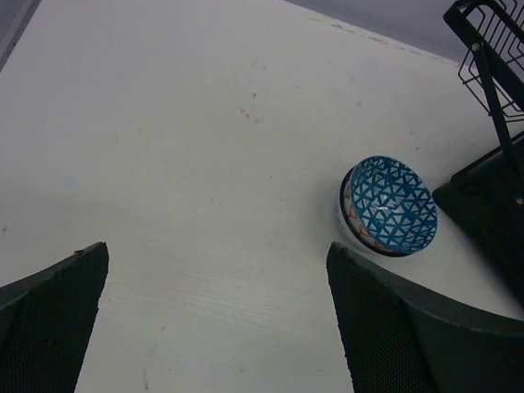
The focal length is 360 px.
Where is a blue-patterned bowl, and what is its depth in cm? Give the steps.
Position in the image: (387, 207)
Opposite edges: (346, 175), (431, 240)
Size in pixels = sqrt((431 - 346)**2 + (240 - 175)**2) = 107 px
Actual size ~ 12.2 cm
Distance = focal length * actual size / size in pixels = 360 * 12.2 / 107 = 41.0 cm
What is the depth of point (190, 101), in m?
0.47
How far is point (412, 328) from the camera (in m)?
0.08
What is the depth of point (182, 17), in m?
0.52
